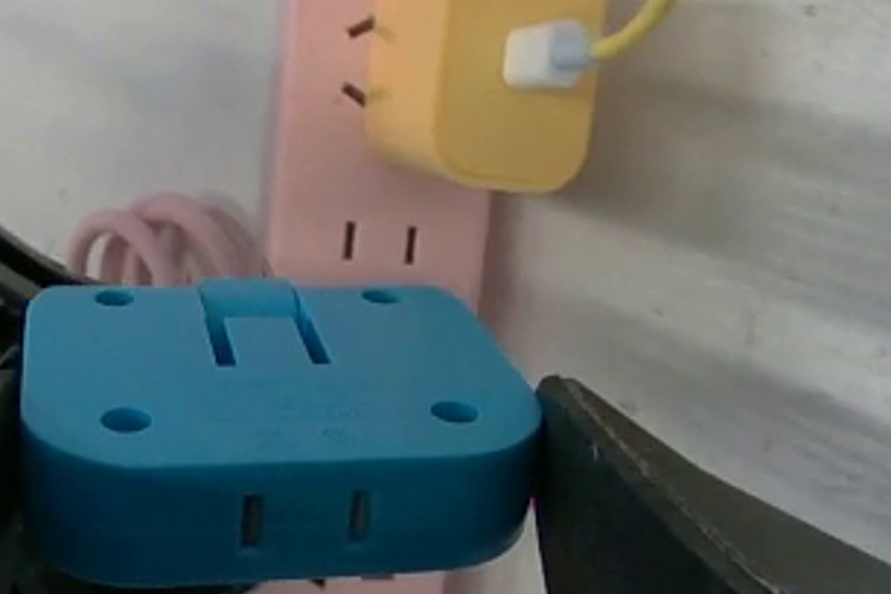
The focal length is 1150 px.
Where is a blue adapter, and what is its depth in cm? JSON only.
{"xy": [231, 429], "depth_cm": 12.6}
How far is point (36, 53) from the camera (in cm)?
39.3
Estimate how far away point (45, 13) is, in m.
0.388
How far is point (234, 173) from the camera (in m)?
0.314
